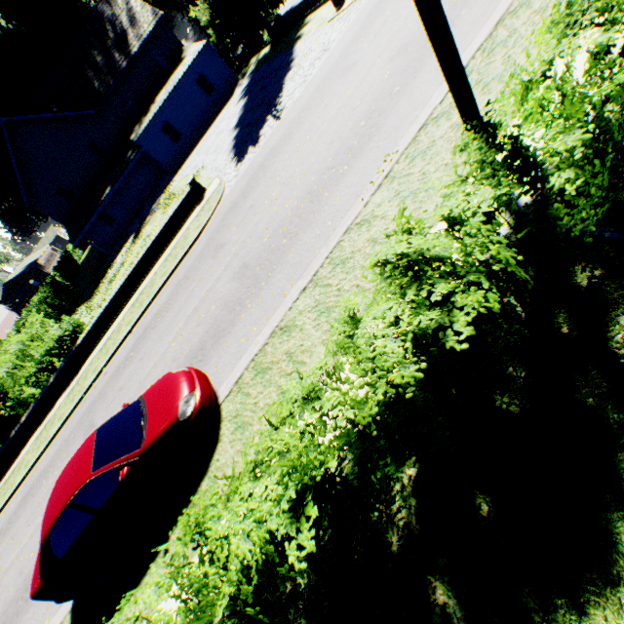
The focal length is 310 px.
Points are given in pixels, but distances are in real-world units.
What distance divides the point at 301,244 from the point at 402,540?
6.14 m

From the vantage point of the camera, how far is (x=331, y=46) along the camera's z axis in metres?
13.9

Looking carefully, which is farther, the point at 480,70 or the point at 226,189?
the point at 226,189

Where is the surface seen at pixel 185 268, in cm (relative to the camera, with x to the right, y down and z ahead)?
(-520, -179, 1285)

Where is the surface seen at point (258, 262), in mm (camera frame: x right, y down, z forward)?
(-1496, -1386, 8781)

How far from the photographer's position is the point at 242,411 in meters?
6.05

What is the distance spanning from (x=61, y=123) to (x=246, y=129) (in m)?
21.2

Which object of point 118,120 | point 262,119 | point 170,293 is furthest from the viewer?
point 118,120

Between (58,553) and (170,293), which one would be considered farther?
(170,293)

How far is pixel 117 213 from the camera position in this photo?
31.3 meters

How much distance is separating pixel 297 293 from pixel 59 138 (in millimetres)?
33300

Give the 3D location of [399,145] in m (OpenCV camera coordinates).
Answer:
(1.95, -3.72, 6.99)

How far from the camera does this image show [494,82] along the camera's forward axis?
573 cm

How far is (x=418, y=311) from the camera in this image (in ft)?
8.29

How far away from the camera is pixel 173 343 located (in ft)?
33.0

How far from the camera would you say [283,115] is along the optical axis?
13.8m

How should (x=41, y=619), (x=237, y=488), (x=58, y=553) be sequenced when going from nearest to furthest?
(x=237, y=488)
(x=58, y=553)
(x=41, y=619)

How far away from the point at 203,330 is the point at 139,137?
2516 centimetres

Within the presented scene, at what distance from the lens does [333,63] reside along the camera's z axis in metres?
12.6

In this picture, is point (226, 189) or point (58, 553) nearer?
point (58, 553)

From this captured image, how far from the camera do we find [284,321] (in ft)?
21.4

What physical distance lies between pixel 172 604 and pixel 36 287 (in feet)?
282

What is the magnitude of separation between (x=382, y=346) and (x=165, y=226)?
16.4 meters
